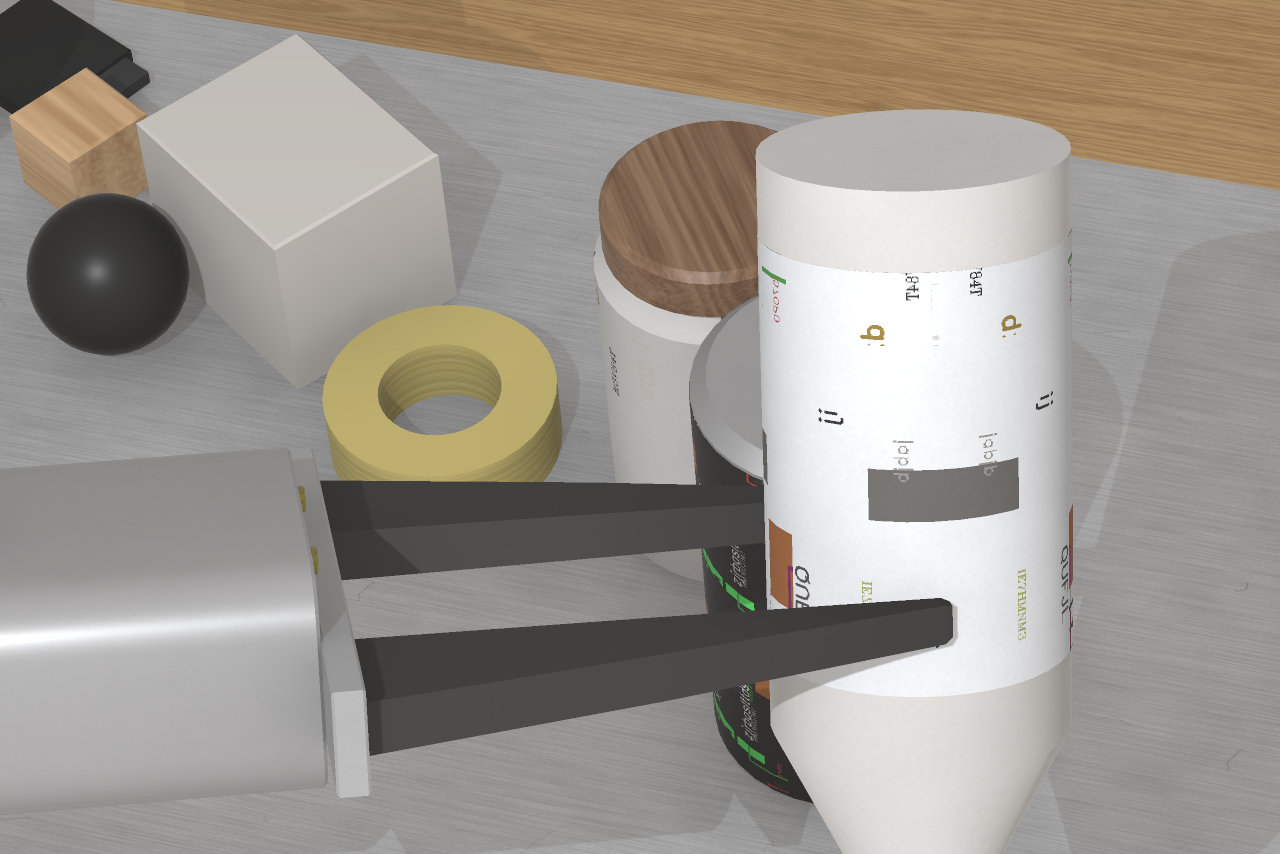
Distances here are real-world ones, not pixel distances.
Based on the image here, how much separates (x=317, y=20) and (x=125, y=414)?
122.2cm

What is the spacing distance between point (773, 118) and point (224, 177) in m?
0.166

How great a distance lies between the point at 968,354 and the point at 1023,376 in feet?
0.043

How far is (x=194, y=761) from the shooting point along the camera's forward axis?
797 millimetres

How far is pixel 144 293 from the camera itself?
46.29 inches

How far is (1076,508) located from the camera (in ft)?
3.754

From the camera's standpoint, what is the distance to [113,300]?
117.3 cm

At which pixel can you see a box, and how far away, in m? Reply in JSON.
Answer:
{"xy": [299, 206], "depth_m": 1.160}

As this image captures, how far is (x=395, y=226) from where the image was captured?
1.176m

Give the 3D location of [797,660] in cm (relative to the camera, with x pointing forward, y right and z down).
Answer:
(80.8, 2.8, 4.2)

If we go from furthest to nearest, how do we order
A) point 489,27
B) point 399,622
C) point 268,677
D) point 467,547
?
point 489,27, point 399,622, point 467,547, point 268,677

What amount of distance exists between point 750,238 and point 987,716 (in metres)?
0.251

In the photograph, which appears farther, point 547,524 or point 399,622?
point 399,622

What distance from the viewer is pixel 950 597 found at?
821 millimetres

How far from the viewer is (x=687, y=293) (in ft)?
3.462

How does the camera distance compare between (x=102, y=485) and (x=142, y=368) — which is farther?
(x=142, y=368)

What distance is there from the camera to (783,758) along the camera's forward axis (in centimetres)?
107.1

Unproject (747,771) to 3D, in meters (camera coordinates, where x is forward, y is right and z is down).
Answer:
(1.087, 0.026, 0.083)
